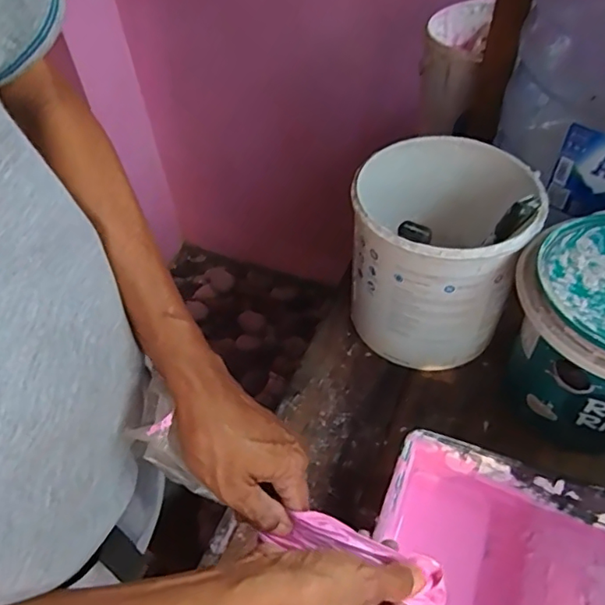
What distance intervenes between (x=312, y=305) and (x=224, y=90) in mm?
667

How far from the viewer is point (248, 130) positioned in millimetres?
1580

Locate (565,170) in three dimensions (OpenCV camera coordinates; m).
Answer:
(0.269, -0.135, 0.557)

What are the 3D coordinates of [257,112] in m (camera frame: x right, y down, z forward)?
(-0.126, -0.534, 1.525)

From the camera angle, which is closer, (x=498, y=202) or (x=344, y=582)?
(x=344, y=582)

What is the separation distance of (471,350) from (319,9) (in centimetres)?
93.6

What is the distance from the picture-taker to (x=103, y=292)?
0.325 m

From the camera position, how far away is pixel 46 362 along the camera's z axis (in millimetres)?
281

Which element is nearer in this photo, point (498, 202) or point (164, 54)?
point (498, 202)

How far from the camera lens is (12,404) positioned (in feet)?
0.841

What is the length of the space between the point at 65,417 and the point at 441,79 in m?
0.687

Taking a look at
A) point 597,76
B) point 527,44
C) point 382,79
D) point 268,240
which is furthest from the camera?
point 268,240

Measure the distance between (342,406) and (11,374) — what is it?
38.9 centimetres

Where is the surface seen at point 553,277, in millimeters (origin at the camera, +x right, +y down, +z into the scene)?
(205, -21, 444)

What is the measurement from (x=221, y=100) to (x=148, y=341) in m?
1.364

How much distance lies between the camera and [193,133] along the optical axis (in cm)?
166.6

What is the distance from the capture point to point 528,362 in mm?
526

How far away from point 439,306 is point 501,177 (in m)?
0.163

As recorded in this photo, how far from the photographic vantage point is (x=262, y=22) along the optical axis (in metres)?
1.328

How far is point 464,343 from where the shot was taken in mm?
588

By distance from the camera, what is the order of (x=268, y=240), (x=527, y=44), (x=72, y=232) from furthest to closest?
(x=268, y=240)
(x=527, y=44)
(x=72, y=232)

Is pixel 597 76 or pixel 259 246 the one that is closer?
pixel 597 76

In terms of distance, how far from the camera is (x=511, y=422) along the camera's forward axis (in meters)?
0.573
